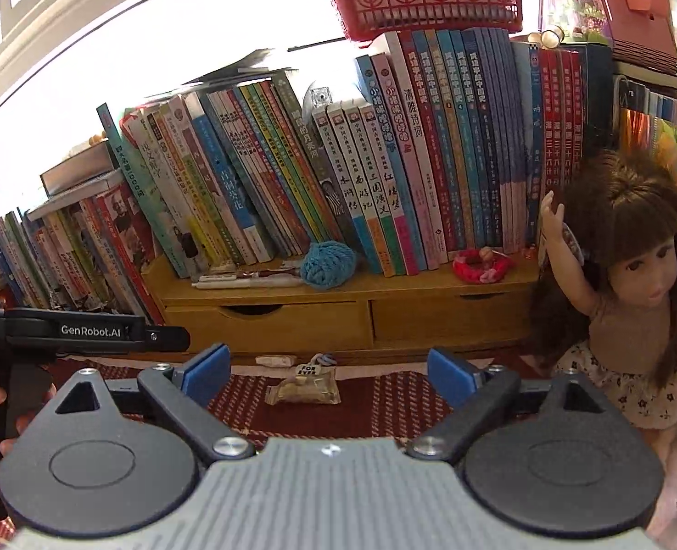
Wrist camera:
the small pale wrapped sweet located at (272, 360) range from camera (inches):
14.6
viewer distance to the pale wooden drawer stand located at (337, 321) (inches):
13.9
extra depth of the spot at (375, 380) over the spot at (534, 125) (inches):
2.8
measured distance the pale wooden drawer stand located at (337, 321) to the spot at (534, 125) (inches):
11.0
